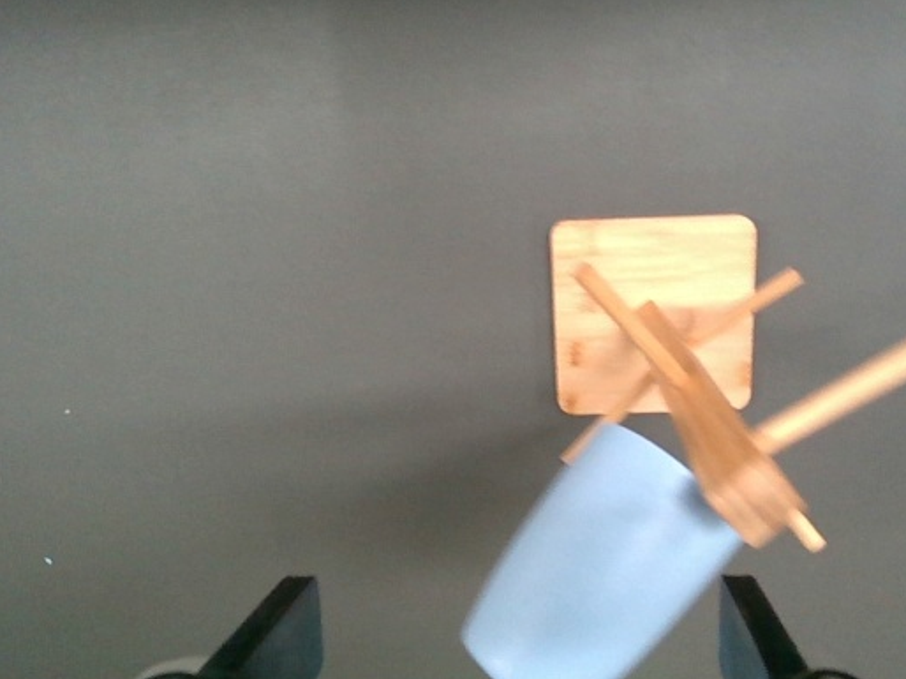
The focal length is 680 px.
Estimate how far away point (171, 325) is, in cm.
57.7
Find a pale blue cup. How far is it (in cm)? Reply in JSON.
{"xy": [623, 542], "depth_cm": 25.8}
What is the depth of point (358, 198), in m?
0.550
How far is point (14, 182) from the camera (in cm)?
55.0
